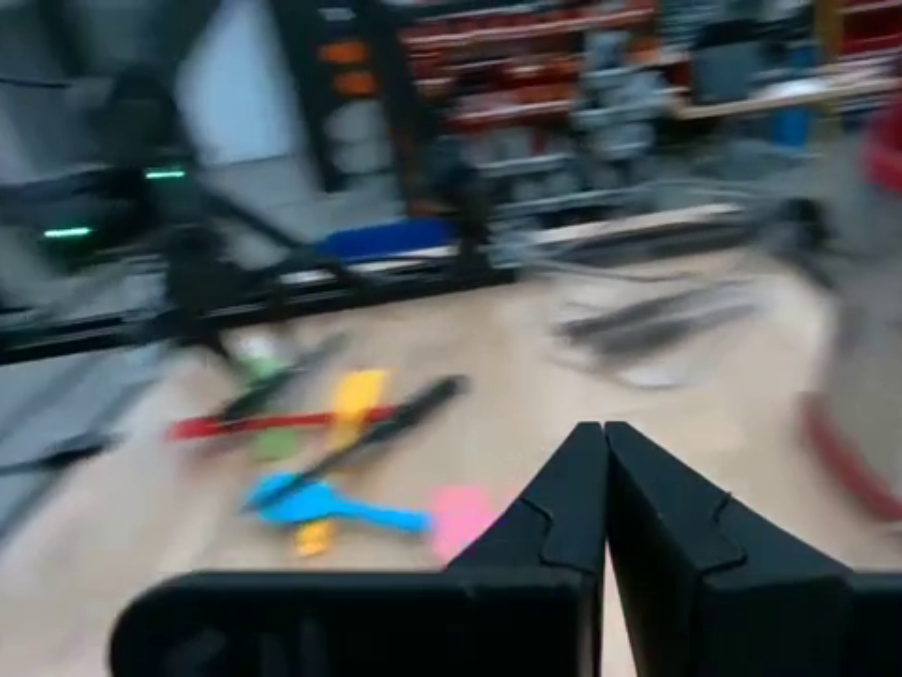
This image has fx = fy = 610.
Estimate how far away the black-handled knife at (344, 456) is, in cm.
50.6
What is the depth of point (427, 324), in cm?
68.8
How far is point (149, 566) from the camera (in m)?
0.407
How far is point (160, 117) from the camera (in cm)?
48.1
